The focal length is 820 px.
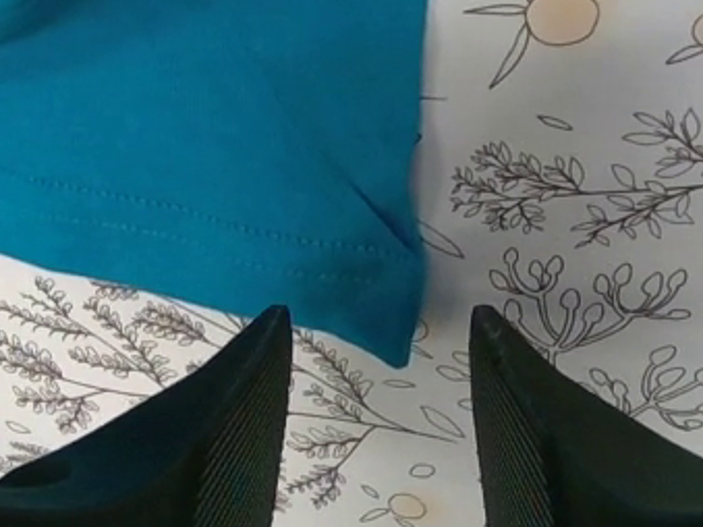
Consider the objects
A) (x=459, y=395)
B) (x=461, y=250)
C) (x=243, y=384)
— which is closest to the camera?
(x=243, y=384)

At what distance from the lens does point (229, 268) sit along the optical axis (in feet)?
0.55

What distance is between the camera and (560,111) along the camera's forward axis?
13.1 centimetres

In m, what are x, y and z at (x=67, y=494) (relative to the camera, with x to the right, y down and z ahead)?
(-0.023, 0.019, 0.068)

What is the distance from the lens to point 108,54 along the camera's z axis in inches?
5.85

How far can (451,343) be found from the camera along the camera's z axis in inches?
6.49

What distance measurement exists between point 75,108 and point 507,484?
0.354 feet

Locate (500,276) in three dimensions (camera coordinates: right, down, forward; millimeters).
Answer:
(28, 2, 152)

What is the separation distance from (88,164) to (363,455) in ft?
0.29

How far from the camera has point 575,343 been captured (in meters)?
0.16

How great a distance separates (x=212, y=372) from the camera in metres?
0.11

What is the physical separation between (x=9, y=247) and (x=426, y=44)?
0.346ft

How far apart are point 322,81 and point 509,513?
0.08 meters

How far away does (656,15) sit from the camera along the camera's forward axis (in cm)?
11.8

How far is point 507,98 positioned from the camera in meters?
0.13

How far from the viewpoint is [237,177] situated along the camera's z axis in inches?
6.12

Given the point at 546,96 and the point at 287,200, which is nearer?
the point at 546,96

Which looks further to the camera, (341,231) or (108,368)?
(108,368)

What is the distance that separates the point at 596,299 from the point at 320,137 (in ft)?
0.19

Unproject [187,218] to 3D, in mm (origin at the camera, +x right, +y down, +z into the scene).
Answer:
(-33, -9, 164)

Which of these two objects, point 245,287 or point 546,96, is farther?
point 245,287

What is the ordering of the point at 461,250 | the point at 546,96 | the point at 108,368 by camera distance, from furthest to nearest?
the point at 108,368, the point at 461,250, the point at 546,96
